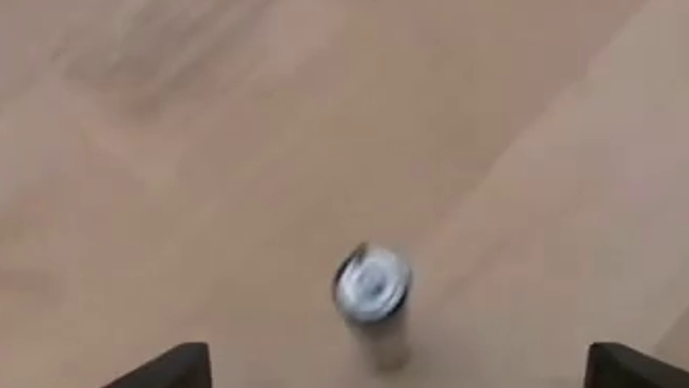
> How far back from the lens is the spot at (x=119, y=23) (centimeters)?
17.4
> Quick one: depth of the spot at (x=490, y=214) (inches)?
5.7
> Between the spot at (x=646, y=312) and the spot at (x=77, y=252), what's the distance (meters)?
0.122
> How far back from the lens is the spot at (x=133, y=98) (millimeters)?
164
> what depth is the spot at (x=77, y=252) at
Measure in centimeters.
14.9
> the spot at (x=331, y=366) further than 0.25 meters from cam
Nope.
